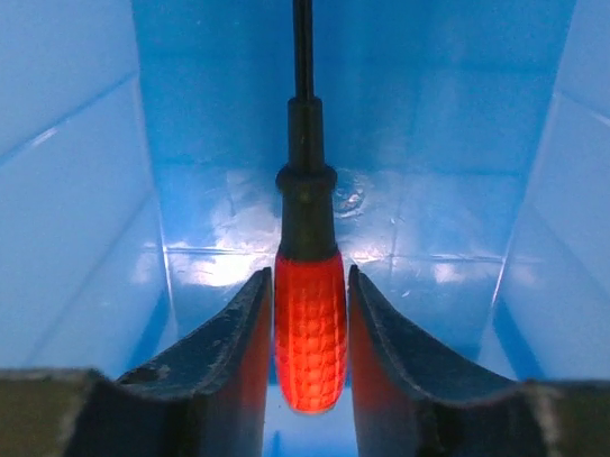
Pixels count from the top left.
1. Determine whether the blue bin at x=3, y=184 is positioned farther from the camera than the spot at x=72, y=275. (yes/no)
no
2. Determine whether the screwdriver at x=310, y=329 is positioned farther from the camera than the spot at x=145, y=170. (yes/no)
no
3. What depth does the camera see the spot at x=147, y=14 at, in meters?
0.139
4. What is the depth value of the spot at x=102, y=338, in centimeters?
12.9
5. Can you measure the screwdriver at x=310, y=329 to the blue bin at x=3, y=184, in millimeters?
82
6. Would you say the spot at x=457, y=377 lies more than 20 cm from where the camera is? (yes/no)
no
